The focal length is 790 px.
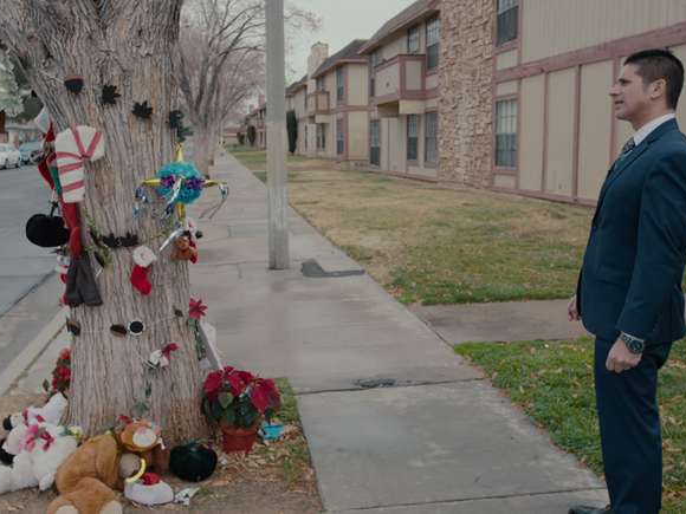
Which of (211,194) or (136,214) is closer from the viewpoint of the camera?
(136,214)

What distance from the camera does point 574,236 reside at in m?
12.7

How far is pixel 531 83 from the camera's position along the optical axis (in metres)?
19.1

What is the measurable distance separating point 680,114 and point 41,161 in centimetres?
1153

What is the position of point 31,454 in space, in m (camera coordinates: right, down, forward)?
(-1.62, 1.03, 4.10)

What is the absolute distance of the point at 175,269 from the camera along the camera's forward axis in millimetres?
4387

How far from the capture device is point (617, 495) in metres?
3.44

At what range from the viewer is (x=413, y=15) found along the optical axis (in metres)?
27.7

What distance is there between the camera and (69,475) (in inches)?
153

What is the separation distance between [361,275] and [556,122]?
957 cm

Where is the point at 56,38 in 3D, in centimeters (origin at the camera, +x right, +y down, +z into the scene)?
(-143, -109, 391)

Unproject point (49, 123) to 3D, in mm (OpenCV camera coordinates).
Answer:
(-1651, -751, 4421)

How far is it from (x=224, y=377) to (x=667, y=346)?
239cm

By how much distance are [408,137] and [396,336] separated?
2407 centimetres

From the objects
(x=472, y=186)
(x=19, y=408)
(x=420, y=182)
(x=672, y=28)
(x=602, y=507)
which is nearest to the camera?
(x=602, y=507)

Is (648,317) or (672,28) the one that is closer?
(648,317)

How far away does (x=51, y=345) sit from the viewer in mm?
7095

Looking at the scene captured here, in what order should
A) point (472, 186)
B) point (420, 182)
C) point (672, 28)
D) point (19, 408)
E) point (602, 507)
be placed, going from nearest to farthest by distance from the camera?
point (602, 507), point (19, 408), point (672, 28), point (472, 186), point (420, 182)

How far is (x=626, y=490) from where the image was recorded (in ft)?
11.1

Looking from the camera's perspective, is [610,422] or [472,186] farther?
[472,186]

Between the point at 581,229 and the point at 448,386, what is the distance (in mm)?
8686

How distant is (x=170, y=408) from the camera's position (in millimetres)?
4425

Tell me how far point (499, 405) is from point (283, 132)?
5930mm
